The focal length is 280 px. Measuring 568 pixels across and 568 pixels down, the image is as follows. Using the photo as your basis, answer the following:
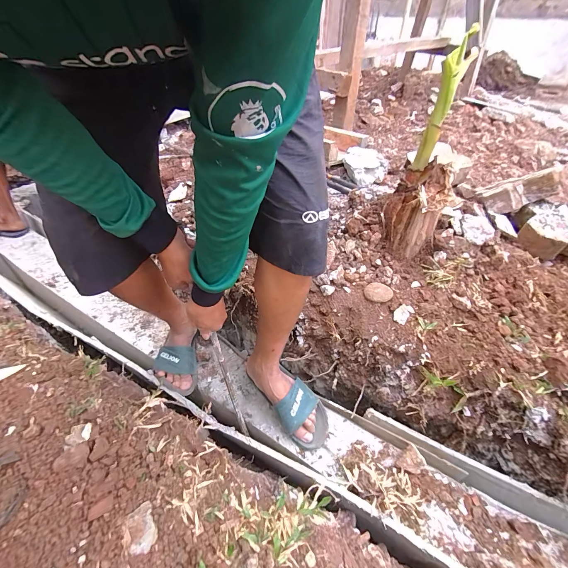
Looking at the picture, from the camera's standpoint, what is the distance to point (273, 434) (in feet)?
2.224

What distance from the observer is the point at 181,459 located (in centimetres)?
43.0

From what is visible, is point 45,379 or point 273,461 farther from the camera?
point 273,461

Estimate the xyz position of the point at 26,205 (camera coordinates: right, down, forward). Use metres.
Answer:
(-1.360, -0.417, 1.497)

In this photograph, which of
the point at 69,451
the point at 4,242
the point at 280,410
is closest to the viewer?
the point at 69,451

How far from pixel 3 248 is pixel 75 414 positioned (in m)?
1.162

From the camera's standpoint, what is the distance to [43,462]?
40.0 centimetres

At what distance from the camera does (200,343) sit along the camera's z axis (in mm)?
856

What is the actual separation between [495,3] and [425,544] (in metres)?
2.460

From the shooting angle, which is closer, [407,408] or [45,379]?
[45,379]

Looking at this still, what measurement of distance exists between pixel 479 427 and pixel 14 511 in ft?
2.512

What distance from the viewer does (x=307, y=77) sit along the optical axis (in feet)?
0.831

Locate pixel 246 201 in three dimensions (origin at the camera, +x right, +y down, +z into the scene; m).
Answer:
(-0.042, -0.092, 0.319)

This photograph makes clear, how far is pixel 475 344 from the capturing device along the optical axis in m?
0.585

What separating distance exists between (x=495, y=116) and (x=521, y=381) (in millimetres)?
1952

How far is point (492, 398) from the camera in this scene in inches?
21.37

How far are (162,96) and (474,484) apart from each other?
0.914m

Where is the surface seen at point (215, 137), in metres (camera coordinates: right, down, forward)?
(-0.062, -0.133, 0.258)

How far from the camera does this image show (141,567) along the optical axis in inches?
13.20

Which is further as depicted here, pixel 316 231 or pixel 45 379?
pixel 45 379

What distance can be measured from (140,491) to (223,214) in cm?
39.1

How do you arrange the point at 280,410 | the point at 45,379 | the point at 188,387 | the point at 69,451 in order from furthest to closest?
the point at 188,387
the point at 280,410
the point at 45,379
the point at 69,451

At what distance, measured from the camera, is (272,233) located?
17.07 inches
